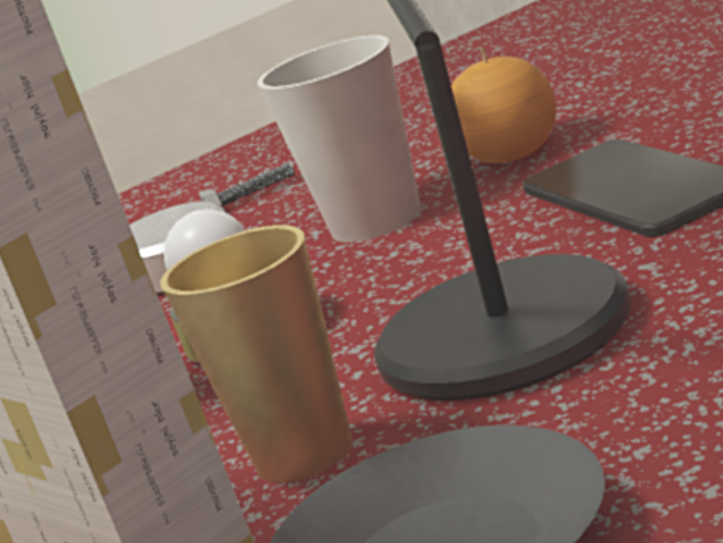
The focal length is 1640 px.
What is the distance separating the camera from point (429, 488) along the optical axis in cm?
72.4

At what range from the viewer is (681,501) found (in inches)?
26.21

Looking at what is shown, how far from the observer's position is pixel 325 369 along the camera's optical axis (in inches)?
30.68

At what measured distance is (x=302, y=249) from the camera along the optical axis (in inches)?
30.07

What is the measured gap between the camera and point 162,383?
2.286ft

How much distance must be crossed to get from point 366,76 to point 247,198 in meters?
0.24

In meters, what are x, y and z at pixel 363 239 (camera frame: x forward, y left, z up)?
(1.073, -0.001, 0.021)

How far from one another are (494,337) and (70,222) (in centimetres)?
25.1

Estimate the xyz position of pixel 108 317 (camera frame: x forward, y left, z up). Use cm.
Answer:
(67.7, 10.5, -1.9)

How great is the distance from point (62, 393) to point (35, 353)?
20mm

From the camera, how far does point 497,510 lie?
0.70m

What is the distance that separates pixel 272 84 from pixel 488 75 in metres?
0.14

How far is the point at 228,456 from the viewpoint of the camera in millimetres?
836

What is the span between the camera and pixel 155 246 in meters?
1.08

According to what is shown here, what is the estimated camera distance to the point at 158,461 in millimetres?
698

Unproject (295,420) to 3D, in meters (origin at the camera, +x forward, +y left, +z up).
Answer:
(0.774, 0.031, -0.070)
